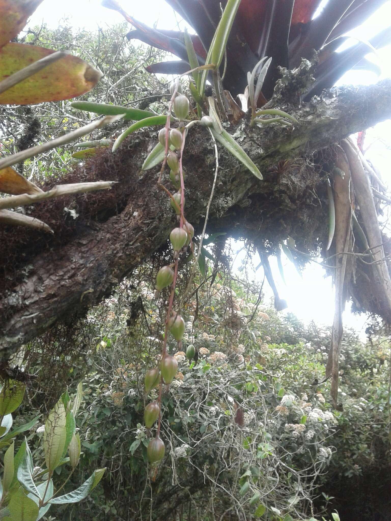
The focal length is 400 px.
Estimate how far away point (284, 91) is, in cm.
43.6
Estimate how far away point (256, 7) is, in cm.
45.7
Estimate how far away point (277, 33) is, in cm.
46.2
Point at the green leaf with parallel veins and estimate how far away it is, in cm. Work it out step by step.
Location: (112, 110)
Edges: (70, 104), (155, 114)
Size in the image = √((155 - 70)² + (114 - 104)²) = 86 px
Real size ≈ 7.9 cm
Depth = focal length · real size / size in the image = 400 · 7.9 / 86 = 36.7 cm
